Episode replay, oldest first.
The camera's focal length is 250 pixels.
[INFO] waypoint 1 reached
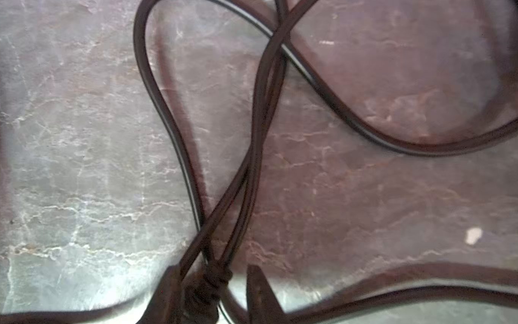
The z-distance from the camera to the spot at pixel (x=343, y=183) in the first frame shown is 12.2 centimeters.
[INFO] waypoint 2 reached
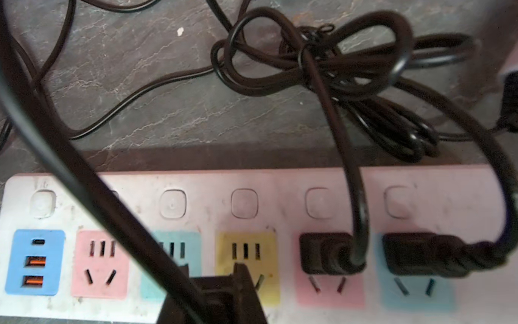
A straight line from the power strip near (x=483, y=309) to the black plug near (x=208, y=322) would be 14.4 centimeters long.
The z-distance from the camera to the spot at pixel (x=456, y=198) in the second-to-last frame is 12.7 centimeters.
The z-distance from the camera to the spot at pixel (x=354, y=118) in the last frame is 18.4 centimeters.
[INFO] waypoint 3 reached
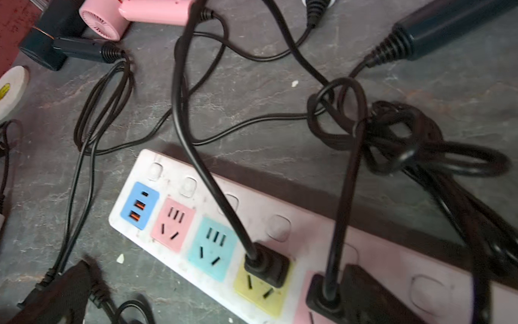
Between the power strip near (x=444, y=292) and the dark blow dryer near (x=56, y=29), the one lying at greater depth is the dark blow dryer.
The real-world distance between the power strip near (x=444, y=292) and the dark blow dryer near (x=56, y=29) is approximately 56.8 centimeters.
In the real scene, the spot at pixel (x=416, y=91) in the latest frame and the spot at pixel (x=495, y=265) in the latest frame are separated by 11.9 centimeters, point to point.
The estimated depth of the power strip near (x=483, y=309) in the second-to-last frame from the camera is 14.9 centimeters.
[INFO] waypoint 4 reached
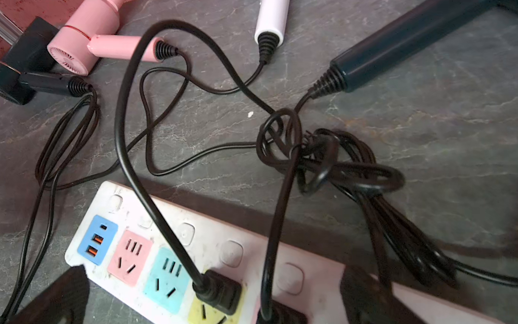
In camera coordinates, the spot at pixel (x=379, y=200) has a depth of 19.4 centimeters.
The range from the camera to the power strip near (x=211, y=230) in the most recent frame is 19.8 centimeters.
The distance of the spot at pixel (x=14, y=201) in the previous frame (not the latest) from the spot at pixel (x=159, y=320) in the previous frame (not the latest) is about 30.1 centimeters.
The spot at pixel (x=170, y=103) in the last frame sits 29.8 centimeters from the camera.
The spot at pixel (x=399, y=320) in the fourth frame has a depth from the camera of 7.9 centimeters.
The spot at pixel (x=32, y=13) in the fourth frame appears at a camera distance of 52.2 centimeters.
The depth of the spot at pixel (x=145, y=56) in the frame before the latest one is 34.3 centimeters.
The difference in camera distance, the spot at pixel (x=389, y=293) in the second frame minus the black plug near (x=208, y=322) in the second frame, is 7.8 centimeters.
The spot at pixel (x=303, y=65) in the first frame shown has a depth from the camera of 11.2 centimeters.
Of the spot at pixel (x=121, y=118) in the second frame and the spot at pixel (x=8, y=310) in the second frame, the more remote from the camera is the spot at pixel (x=121, y=118) in the second frame.
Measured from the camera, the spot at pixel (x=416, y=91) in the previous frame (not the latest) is 22.6 centimeters away.
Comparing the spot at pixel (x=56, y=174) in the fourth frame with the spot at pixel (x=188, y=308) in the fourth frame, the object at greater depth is the spot at pixel (x=56, y=174) in the fourth frame.
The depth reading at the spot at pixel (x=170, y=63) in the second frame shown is 19.0 centimeters.
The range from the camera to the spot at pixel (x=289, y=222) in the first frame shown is 12.1 centimeters.
